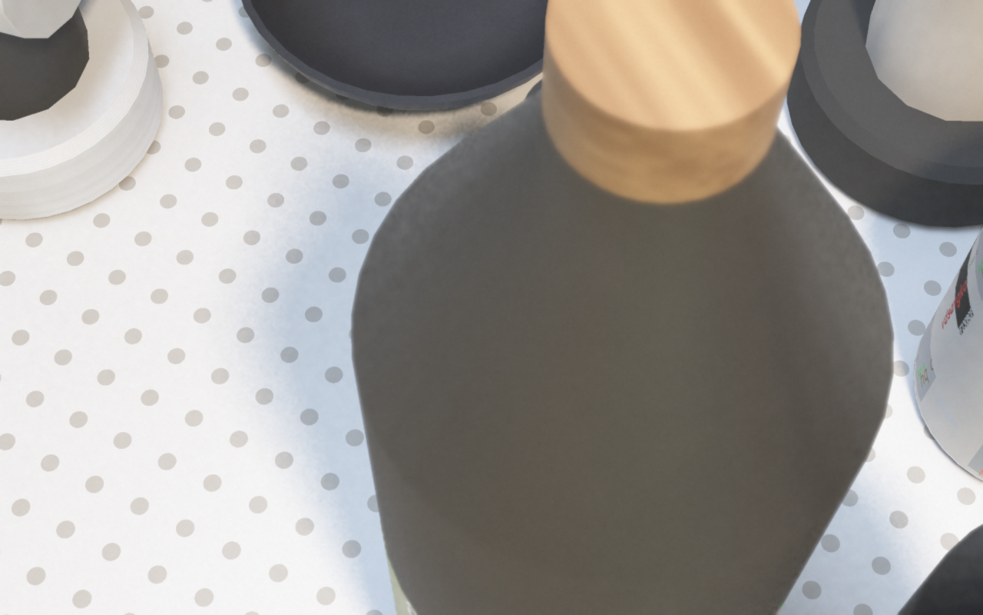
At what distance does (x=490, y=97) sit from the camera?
52.4cm

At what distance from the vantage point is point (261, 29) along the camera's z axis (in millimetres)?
530

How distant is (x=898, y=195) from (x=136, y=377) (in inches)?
10.10

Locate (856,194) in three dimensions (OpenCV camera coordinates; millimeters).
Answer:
(123, -38, 530)

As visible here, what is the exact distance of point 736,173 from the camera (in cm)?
19.1

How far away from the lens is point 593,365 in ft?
0.70

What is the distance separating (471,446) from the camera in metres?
0.23

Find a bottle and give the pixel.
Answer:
[621, 334]

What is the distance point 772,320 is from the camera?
0.702 ft

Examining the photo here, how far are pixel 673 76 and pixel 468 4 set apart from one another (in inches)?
15.70

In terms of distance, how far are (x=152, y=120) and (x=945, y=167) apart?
0.869ft

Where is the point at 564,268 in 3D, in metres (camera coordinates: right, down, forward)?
(0.010, -0.005, 0.206)

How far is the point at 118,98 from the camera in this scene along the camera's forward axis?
514 mm

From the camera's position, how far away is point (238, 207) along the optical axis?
0.54 m

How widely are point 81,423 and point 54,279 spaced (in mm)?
54

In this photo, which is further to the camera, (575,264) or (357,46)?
(357,46)

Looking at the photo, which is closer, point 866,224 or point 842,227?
point 842,227
